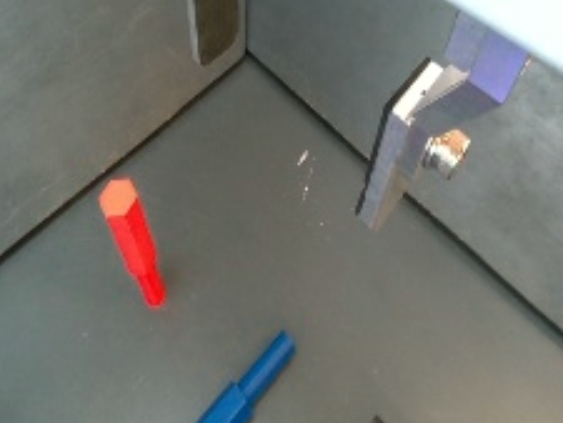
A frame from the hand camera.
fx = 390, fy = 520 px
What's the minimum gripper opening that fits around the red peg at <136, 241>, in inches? 0.8
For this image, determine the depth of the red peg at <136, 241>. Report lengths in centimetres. 24.5
